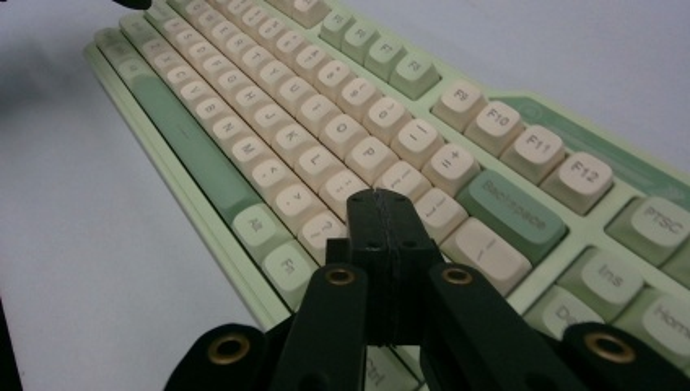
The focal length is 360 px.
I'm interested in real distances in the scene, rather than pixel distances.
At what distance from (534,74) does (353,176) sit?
13.6cm

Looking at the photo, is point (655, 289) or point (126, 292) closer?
point (655, 289)

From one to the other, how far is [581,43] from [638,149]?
109mm

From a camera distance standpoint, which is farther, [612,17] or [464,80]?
[612,17]

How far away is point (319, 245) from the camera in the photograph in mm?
134

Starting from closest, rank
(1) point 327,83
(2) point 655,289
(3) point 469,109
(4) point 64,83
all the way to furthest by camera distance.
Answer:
(2) point 655,289
(3) point 469,109
(1) point 327,83
(4) point 64,83

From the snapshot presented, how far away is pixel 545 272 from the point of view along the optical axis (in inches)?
4.80

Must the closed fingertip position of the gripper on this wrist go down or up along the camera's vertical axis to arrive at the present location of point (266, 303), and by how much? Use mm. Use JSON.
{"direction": "down", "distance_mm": 34}

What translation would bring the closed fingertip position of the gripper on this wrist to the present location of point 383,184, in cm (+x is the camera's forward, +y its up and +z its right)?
(3.2, 1.1, 0.7)

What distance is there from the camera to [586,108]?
18.7 centimetres

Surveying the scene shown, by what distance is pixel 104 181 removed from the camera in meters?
0.204

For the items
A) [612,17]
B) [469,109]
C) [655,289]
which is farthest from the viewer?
[612,17]

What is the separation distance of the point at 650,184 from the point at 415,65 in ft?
0.341

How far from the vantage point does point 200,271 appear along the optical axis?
6.57 inches

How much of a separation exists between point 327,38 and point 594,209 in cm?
15.3

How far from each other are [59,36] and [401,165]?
324 mm

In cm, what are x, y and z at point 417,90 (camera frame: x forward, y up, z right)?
(16.6, 4.9, 3.4)

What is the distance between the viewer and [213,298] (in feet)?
0.521

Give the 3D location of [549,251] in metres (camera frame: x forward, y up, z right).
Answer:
(0.125, -0.020, 0.073)

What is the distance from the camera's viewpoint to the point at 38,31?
0.994ft

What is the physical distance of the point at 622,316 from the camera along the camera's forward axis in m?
0.109

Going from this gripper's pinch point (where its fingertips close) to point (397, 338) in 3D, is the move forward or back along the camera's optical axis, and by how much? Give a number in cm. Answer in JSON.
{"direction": "back", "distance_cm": 3.9}

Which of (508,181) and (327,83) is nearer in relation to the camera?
(508,181)

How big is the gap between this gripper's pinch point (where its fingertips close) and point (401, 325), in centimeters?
4.4

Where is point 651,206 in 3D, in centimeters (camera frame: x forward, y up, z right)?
(11.7, -0.4, 10.2)

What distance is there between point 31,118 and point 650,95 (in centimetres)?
38.3

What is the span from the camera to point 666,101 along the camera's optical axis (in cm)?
18.3
